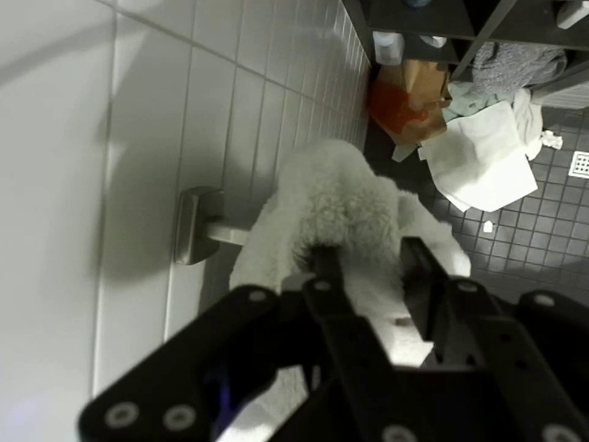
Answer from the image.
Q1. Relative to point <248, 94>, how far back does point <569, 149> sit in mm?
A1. 944

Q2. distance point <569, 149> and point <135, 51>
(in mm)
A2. 1423

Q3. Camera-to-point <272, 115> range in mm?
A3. 463

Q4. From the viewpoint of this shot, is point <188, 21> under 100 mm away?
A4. No.

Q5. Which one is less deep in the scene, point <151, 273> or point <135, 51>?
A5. point <135, 51>

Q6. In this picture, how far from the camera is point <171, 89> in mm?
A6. 264

